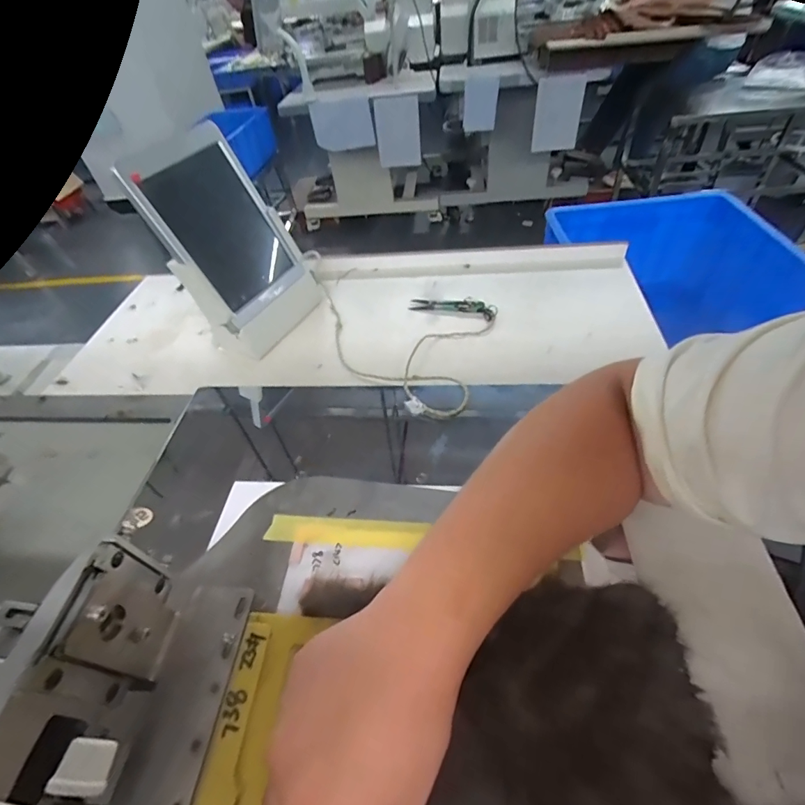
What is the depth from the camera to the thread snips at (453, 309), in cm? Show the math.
Edges: (411, 300), (496, 313)
True size parallel to the image plane ≈ 12.3 cm
Size in the image = sqrt((496 - 411)^2 + (313 - 300)^2) = 86 px
Focal length ≈ 420 px
Distance = focal length * true size / size in the image = 420 * 12.3 / 86 = 60.1 cm
